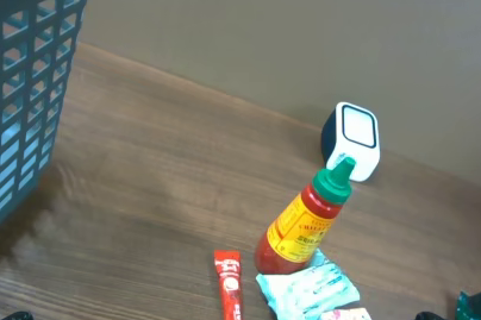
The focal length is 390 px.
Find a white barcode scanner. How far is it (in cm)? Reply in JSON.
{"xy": [349, 133], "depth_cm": 68.3}
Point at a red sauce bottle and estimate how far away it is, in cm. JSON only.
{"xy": [291, 240], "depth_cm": 43.8}
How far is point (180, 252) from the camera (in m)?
0.46
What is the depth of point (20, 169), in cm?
36.3
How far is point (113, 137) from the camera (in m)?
0.56
